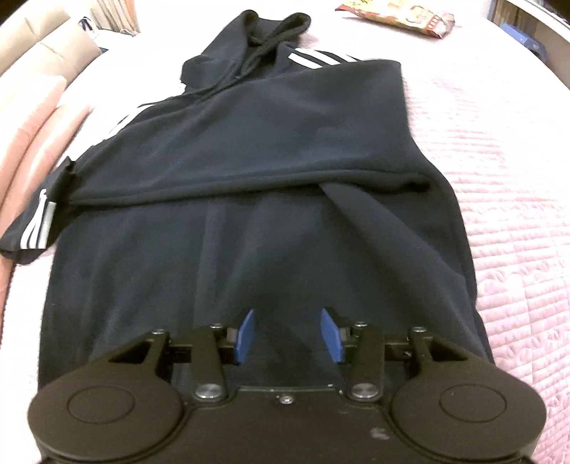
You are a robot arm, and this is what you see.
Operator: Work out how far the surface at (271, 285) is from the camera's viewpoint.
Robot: Depth: 186 millimetres.
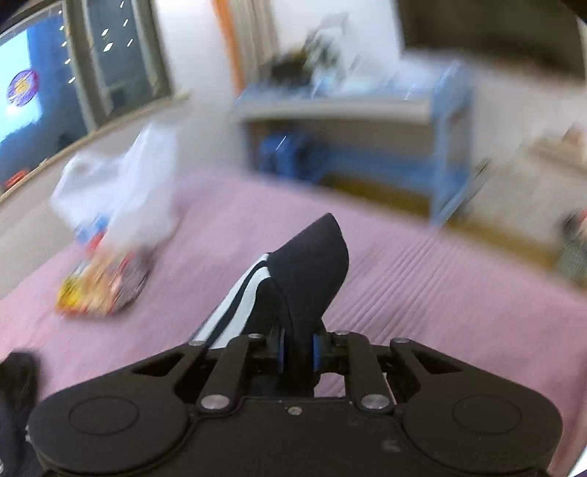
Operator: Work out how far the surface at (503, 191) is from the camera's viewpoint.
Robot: Depth: 1134 millimetres.
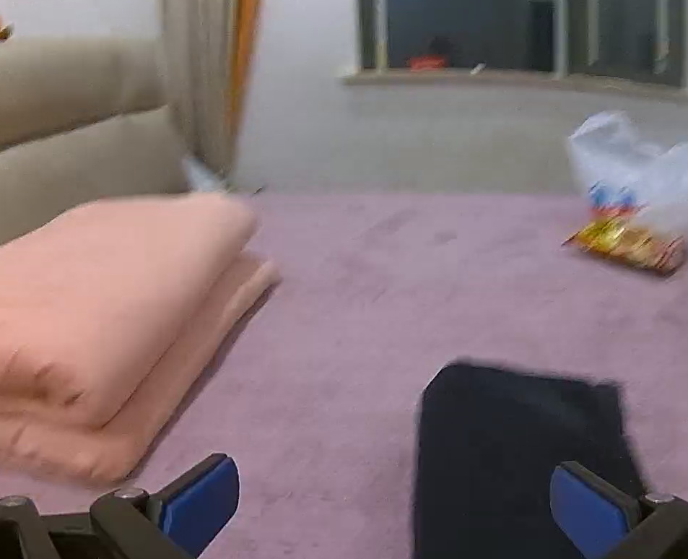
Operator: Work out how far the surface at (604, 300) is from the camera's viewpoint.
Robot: Depth: 946 millimetres.
